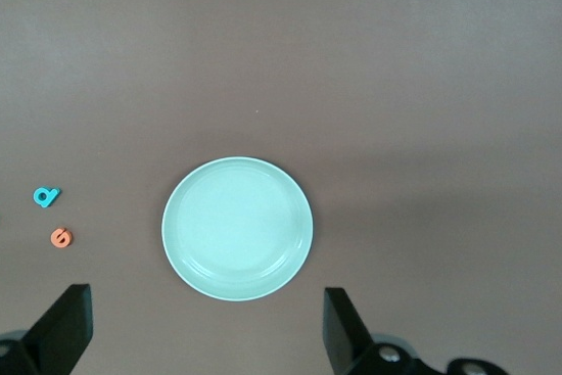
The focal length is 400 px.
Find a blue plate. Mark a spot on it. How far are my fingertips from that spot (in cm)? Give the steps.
Where the fingertips would meet: pixel (211, 295), depth ≈ 16.4 cm
Blue plate: pixel (238, 217), depth ≈ 53.7 cm
Ahead = object depth - fingertip depth = 53.7 - 16.4 = 37.3 cm
Right of the fingertips ≈ 1.2 cm
Down from the fingertips ≈ 2.9 cm
Straight-line distance = √(ahead² + right² + down²) = √(37.3² + 1.2² + 2.9²) = 37.4 cm
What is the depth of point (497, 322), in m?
0.569
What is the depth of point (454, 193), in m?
0.537
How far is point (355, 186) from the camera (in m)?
0.534
